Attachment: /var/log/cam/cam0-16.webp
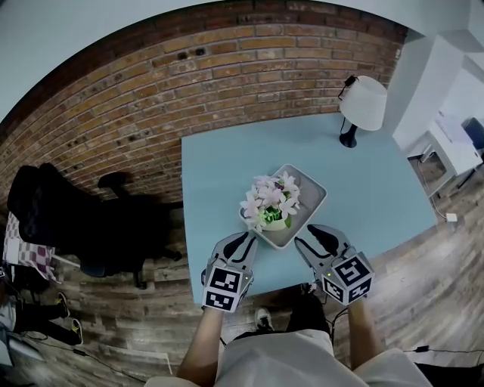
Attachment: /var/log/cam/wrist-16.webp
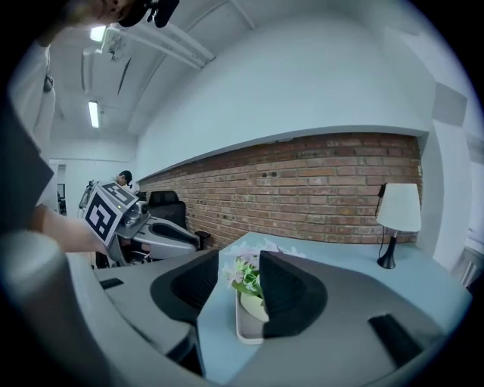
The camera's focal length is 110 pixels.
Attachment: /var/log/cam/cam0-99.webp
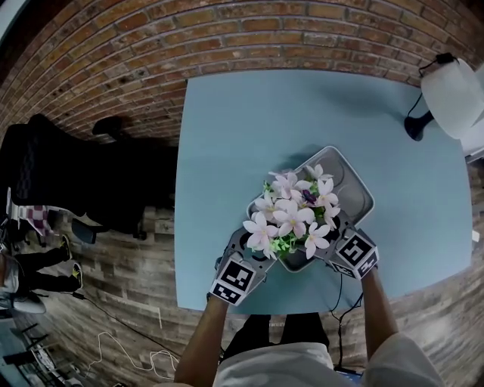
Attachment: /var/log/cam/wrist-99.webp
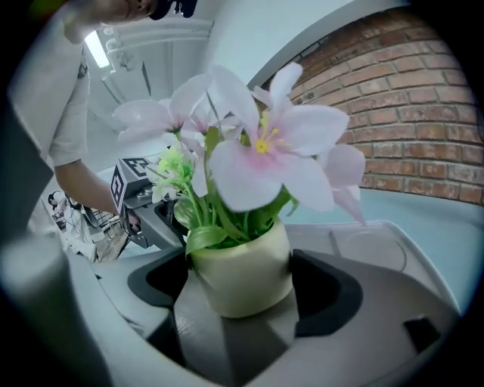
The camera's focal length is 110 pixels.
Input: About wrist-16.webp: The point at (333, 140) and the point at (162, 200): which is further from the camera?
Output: the point at (162, 200)
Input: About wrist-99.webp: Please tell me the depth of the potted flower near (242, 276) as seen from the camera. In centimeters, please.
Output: 5.9cm
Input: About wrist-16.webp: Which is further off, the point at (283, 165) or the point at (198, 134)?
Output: the point at (198, 134)
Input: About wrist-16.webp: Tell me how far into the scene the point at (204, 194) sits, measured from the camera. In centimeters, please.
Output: 115.7cm
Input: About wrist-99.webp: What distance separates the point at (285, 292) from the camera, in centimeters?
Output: 6.6cm
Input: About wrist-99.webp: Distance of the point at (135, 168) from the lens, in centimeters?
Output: 14.1cm
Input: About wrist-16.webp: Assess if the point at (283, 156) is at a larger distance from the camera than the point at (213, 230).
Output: no
